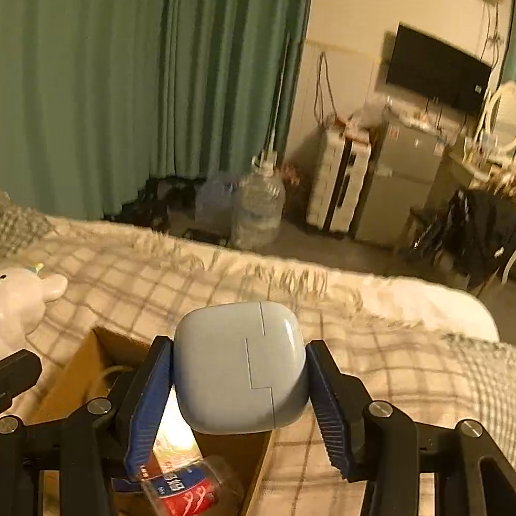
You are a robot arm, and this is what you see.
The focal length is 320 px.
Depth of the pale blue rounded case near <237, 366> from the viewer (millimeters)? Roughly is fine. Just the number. 104
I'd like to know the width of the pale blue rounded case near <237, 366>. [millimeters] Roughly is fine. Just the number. 46
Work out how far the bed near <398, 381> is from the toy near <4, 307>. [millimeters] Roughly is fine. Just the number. 413
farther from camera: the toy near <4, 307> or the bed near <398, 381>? bed
